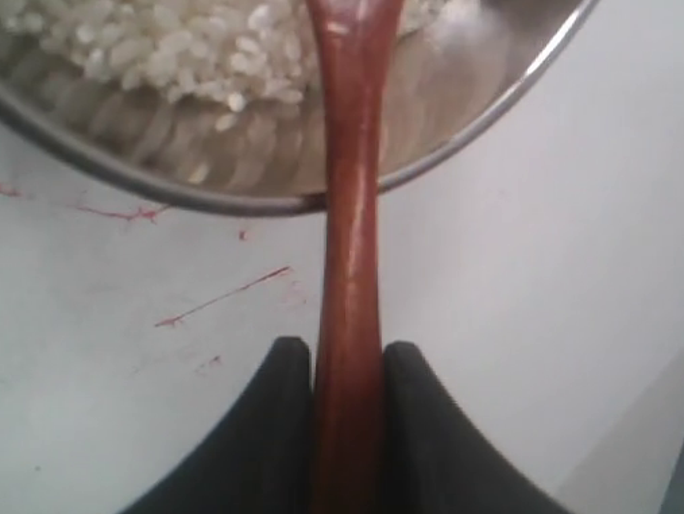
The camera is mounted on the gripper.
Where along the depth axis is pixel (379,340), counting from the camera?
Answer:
10.5 centimetres
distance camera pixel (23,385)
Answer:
16.2 centimetres
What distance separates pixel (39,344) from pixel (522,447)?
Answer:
33.8 centimetres
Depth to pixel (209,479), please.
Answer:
7.9 centimetres
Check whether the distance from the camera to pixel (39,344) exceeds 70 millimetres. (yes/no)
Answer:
yes
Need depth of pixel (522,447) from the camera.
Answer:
42.4 centimetres
